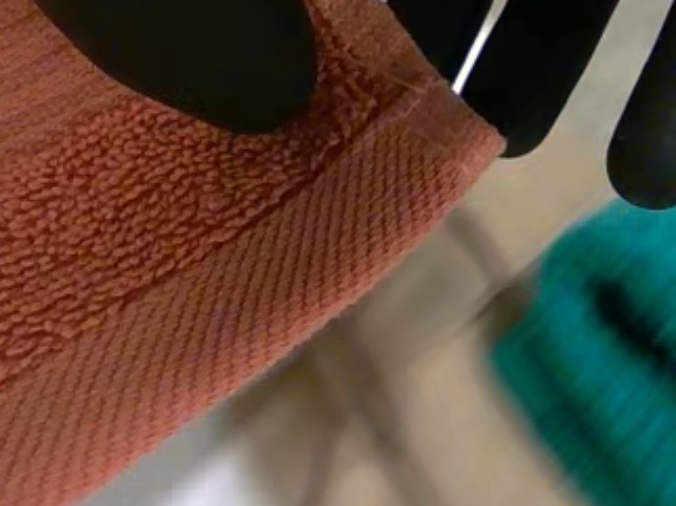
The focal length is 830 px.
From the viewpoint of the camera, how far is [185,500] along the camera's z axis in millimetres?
209

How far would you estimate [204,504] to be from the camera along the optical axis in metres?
0.21

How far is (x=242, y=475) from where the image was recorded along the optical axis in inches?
8.47

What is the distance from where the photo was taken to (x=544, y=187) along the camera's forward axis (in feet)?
0.88

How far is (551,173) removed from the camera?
278 millimetres

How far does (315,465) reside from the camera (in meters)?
0.22

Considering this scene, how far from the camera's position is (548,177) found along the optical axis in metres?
0.28

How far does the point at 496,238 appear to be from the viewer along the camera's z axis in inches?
9.30
